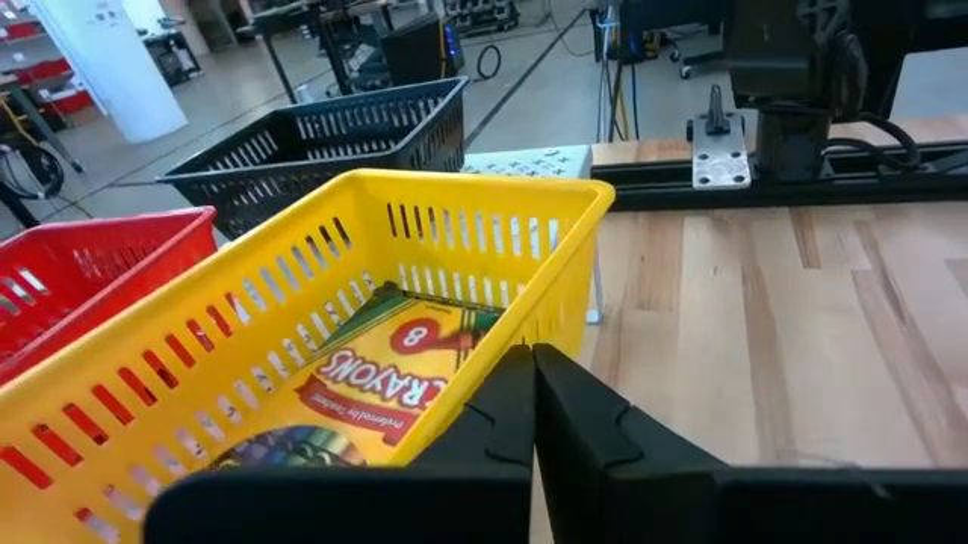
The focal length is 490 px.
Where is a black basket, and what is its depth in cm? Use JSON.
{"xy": [398, 114], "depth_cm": 32.1}
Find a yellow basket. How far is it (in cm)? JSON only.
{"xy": [481, 239], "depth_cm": 17.5}
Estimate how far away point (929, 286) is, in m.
0.331
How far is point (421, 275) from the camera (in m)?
0.195
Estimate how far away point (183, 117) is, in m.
4.530
